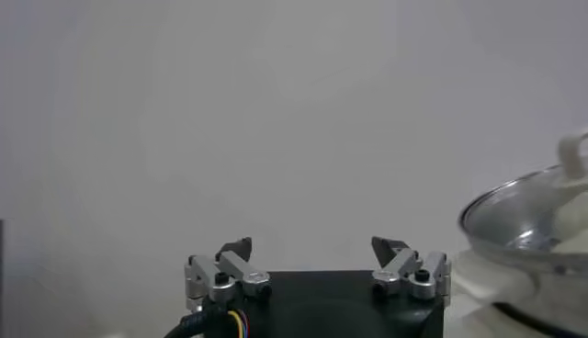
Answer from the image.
(1) the camera and the surface at <194, 251> less than 30 centimeters apart?
Solution: no
(2) How far away does the surface at <392, 200> sit from the point where this was shot (centimetres)? Just the number.
Solution: 60.7
(3) How far does the surface at <327, 152> lie from the point of view of this shot (centimetres)? Just the number.
Solution: 60.6
(4) 100 centimeters — is the surface at <414, 175> closer than that to the camera?
Solution: yes
(5) Estimate depth: the surface at <456, 152>. (Unit: centimetres) Just the number.
Solution: 59.8
(6) How far away from the viewer does the surface at <486, 39> sit (centimetres)? Just the number.
Solution: 58.7
(7) Please report the distance between the lens and the surface at <313, 121>. (Unit: centimetres) Just the number.
Solution: 60.5
